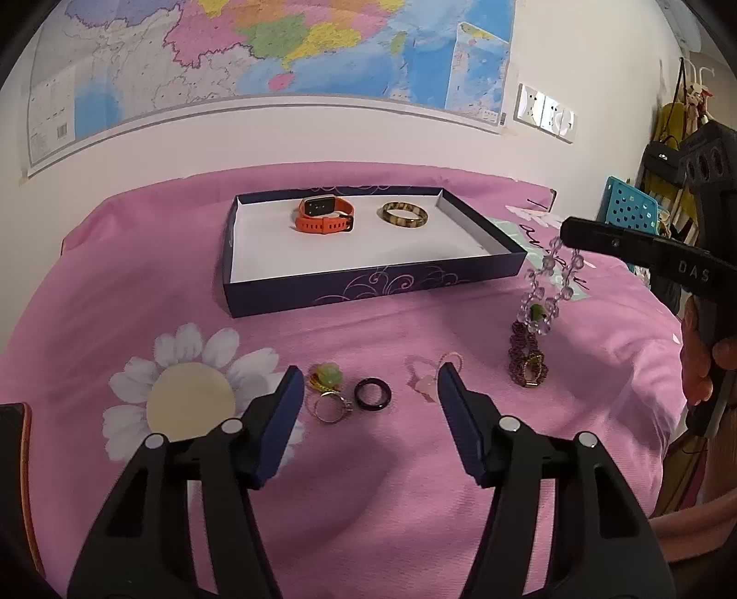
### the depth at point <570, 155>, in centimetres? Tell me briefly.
Measured from the camera, point <570, 155> is 55.8 centimetres away.

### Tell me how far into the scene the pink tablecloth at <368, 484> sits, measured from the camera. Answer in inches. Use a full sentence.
Seen from the camera, the pink tablecloth at <368, 484> lies at a depth of 4.8 inches.

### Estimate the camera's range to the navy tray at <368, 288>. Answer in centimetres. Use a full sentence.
The navy tray at <368, 288> lies at roughly 22.6 centimetres from the camera.

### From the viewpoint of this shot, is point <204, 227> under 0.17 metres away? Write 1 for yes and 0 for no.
0

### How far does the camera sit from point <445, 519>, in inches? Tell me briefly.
From the lens, point <445, 519> is about 4.2 inches away.

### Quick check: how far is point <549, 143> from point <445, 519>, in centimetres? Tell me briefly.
The distance from point <549, 143> to point <445, 519> is 75.1 centimetres.

